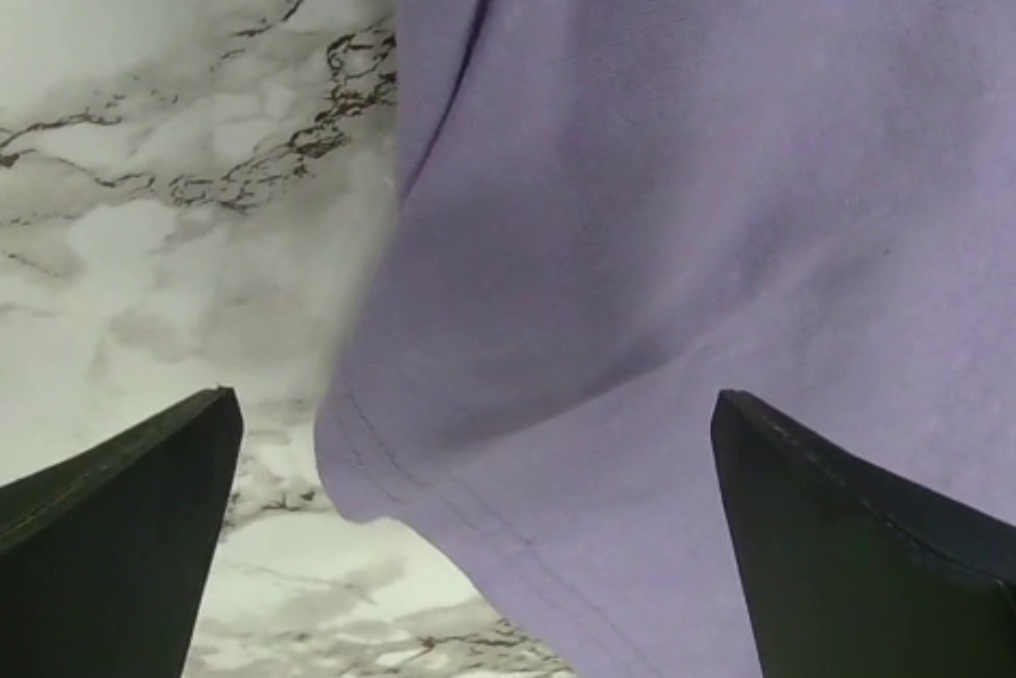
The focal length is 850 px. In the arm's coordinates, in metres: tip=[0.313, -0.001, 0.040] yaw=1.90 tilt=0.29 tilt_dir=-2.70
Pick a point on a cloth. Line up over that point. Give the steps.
Cloth: at (800, 74)
Going straight down, the gripper lands at: (482, 331)
Gap right in the picture ≈ 0.054 m
Gap up in the picture ≈ 0.051 m
Picture right, in the arm's axes = (cos(yaw), sin(yaw)) = (cos(1.90), sin(1.90)) = (-0.323, 0.946)
Picture up, in the arm's axes = (-sin(yaw), cos(yaw)) = (-0.946, -0.323)
Move = gap right × picture right + gap up × picture up = 0.054 × (-0.323, 0.946) + 0.051 × (-0.946, -0.323) = (-0.066, 0.035) m
Target = tip + move = (0.313, -0.001) + (-0.066, 0.035) = (0.247, 0.034) m
Length of the move = √((-0.066)² + 0.035²) = 0.075 m
Lined up to begin with (within 0.02 m)? 0.075 ≥ 0.02, so no
